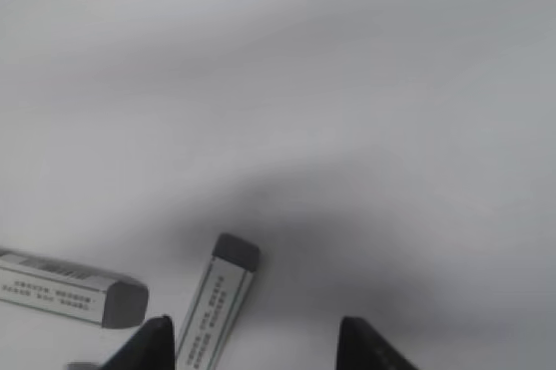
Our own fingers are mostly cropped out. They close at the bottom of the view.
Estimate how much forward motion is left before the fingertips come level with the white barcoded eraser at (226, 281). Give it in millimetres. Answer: approx. 47 mm
